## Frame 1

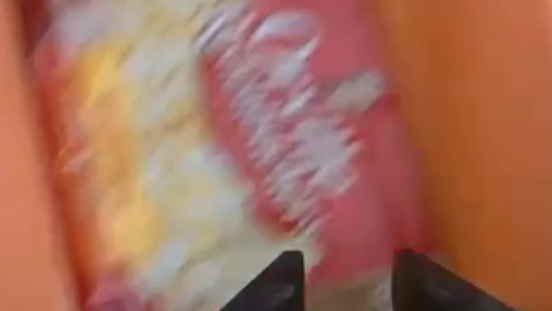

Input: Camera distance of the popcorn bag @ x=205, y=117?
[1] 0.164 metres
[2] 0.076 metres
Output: [1]
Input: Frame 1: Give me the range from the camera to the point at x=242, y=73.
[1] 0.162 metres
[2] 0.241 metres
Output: [1]
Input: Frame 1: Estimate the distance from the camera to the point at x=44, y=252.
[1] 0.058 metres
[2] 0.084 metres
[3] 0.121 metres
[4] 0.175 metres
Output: [4]
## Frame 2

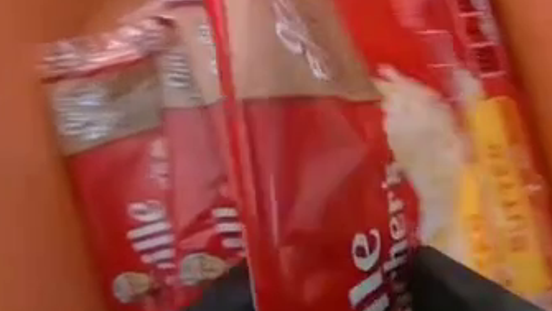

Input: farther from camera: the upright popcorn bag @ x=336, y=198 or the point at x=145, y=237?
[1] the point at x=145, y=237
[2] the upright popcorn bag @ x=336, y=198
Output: [1]
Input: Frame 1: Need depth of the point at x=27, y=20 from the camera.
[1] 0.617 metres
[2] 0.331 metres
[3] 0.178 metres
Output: [3]
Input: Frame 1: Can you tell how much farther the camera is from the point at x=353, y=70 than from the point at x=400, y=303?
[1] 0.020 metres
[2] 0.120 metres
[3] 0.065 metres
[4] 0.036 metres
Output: [3]
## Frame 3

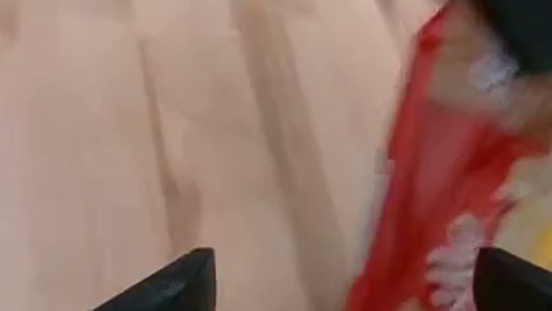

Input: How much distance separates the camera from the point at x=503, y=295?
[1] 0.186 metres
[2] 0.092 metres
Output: [2]
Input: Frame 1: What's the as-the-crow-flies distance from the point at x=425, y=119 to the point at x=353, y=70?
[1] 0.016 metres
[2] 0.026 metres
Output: [2]
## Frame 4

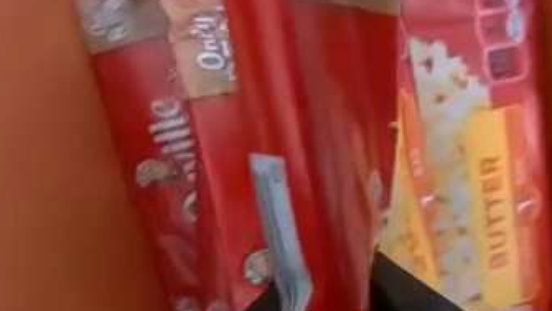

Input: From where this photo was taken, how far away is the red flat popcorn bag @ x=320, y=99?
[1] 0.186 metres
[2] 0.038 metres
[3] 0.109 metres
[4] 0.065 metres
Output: [4]
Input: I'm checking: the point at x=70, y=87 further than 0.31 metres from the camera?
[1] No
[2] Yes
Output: [1]
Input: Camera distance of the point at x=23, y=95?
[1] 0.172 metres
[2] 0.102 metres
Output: [1]
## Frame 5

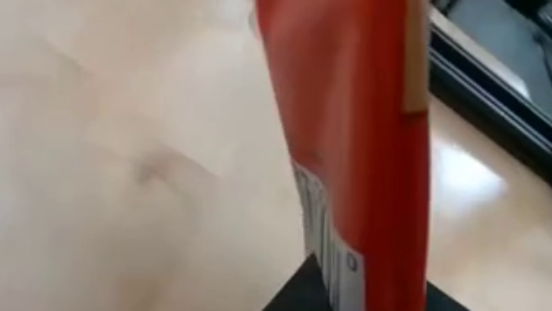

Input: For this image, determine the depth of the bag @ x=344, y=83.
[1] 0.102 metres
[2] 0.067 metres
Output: [2]
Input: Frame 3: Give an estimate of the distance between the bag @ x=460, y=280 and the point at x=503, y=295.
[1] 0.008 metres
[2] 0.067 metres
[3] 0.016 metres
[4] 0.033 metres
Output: [4]
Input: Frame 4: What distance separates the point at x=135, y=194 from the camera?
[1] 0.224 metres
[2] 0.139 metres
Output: [1]
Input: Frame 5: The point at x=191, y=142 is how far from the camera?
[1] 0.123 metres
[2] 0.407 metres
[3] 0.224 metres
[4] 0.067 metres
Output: [3]
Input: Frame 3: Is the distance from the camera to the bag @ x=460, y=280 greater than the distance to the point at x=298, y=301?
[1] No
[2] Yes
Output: [1]
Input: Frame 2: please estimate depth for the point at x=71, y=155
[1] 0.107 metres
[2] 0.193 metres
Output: [2]
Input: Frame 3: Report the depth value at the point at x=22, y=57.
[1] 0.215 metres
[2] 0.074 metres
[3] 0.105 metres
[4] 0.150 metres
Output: [1]
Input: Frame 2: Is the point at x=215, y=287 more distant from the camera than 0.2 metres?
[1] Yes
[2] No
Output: [2]
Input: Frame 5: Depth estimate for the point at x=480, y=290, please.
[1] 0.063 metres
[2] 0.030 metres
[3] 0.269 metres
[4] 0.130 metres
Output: [3]
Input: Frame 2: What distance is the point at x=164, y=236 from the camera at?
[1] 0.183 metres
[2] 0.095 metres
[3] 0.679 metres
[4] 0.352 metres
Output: [1]
